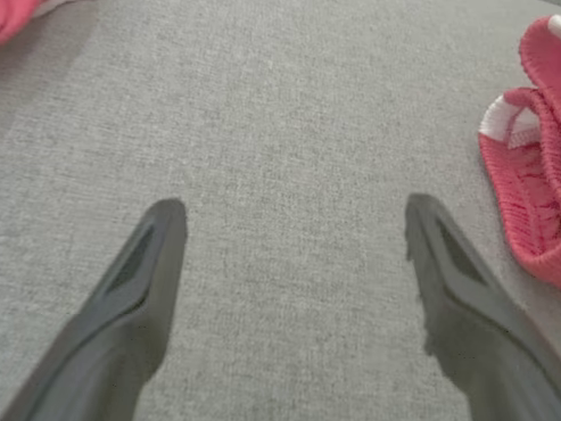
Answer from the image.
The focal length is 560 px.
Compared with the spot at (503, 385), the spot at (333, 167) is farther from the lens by 0.140 m.
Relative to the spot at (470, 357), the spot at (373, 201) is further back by 0.124 m.
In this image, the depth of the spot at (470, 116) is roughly 0.255 m.
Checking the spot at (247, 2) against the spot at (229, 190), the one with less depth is the spot at (229, 190).
